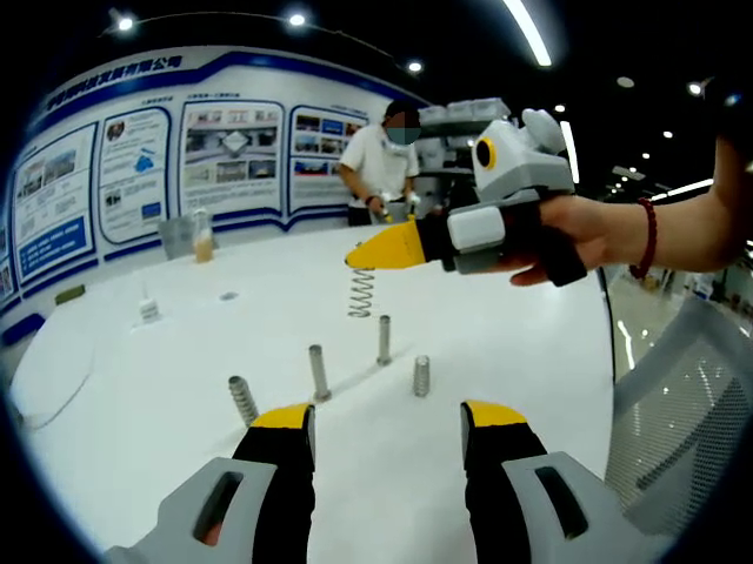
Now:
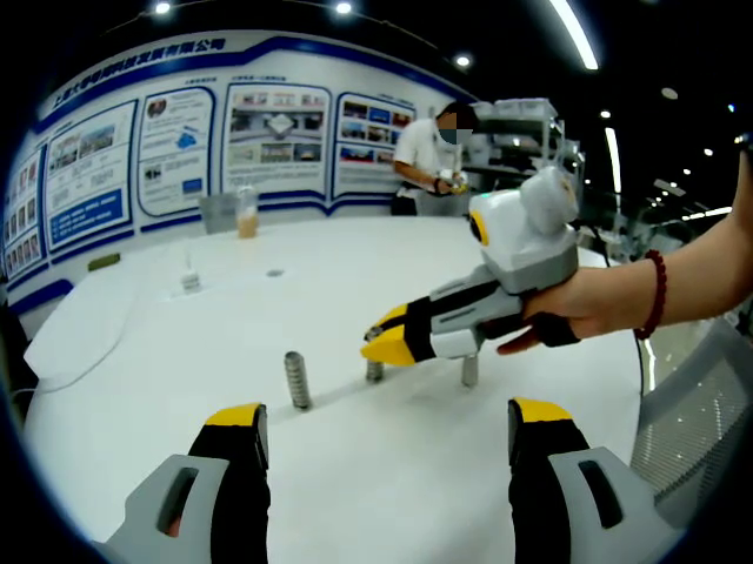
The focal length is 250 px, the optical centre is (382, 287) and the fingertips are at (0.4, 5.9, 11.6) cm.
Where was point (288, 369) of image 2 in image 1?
[234, 394]
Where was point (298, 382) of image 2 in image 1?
[245, 405]
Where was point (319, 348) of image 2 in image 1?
[273, 368]
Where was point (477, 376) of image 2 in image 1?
[429, 384]
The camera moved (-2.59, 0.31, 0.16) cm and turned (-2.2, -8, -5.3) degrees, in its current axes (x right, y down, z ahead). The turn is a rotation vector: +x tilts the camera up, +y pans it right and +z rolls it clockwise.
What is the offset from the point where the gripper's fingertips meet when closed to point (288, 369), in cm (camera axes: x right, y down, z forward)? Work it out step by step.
In image 1: (234, 394)
Lens distortion: too large to triangulate
Estimated depth ~ 16.9 cm
Right of the camera ~ -7.0 cm
Down from the camera ~ 6.1 cm
Offset = (right, down, depth) - fingertips = (-7.0, 6.1, 16.9) - (0.4, 5.9, 11.6) = (-7.4, 0.2, 5.3) cm
Between the fingers? no
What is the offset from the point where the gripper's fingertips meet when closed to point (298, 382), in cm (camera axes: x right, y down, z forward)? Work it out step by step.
In image 1: (245, 405)
Lens distortion: too large to triangulate
Estimated depth ~ 17.5 cm
Right of the camera ~ -6.5 cm
Down from the camera ~ 7.3 cm
Offset = (right, down, depth) - fingertips = (-6.5, 7.3, 17.5) - (0.4, 5.9, 11.6) = (-6.9, 1.4, 5.9) cm
Between the fingers? no
